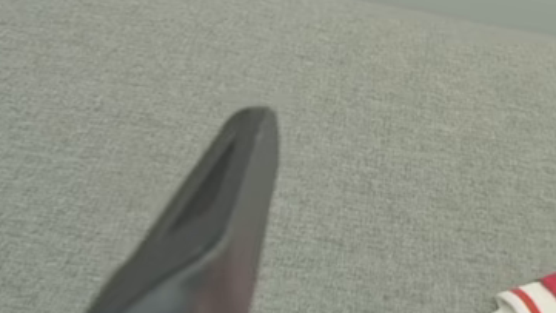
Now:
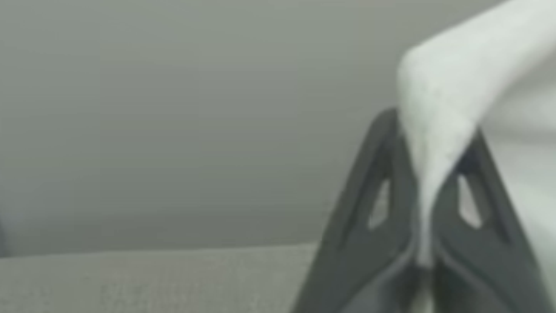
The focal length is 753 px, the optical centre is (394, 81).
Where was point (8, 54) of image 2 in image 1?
out of view
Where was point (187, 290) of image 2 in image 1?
out of view
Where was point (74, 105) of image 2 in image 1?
out of view
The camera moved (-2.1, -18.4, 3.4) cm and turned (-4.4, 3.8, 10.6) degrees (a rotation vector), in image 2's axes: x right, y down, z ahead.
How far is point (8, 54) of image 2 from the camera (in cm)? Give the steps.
Match in image 1: out of view, so can't triangulate
Depth ≈ 56.4 cm
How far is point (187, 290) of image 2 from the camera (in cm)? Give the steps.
Match in image 1: out of view, so can't triangulate
Depth ≈ 40.3 cm
